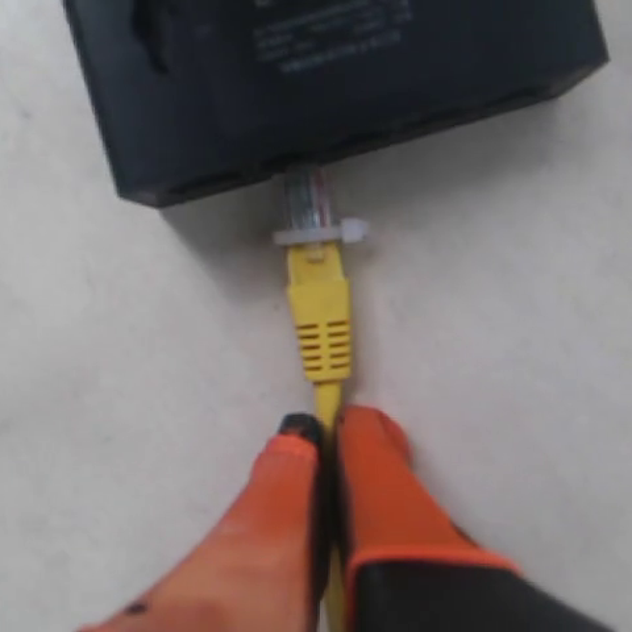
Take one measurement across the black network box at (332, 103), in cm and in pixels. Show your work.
Actual size ~ 7.9 cm
Edge pixels: (94, 103), (532, 103)
Size in the image = 532 - 94 = 438 px
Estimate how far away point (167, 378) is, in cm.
13.3
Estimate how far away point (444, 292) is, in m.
0.133
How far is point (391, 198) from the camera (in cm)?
13.2
